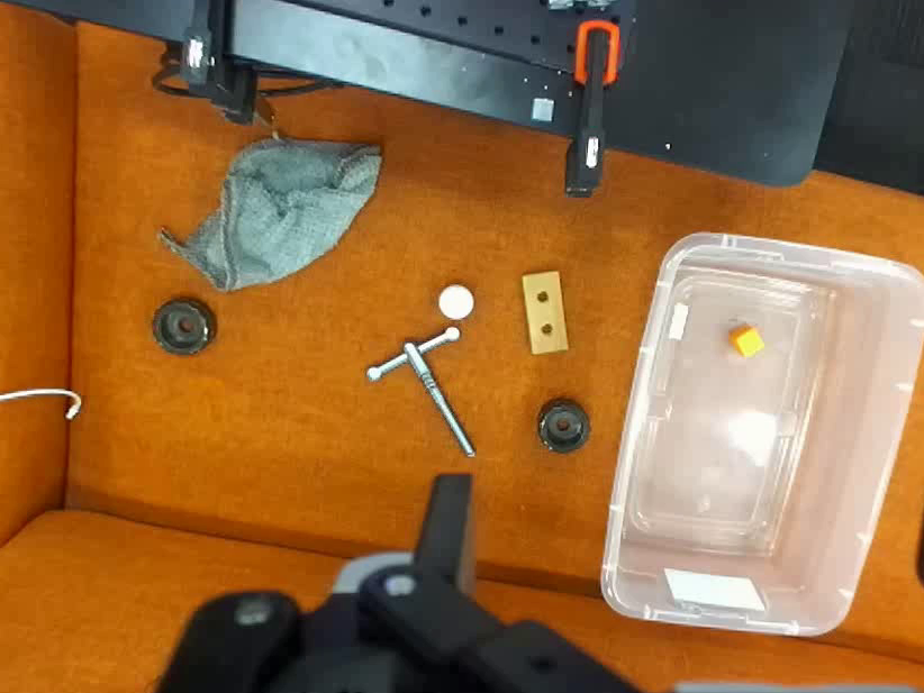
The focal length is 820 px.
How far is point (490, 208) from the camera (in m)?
0.884
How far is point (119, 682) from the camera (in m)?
0.743
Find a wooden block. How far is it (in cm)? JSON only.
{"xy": [544, 313], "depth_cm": 89.7}
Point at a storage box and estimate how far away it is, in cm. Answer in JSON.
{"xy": [876, 416], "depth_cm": 86.2}
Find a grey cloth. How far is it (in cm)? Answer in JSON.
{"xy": [283, 207], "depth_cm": 85.2}
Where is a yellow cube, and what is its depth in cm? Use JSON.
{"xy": [748, 340], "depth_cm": 90.2}
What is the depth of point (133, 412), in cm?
91.4
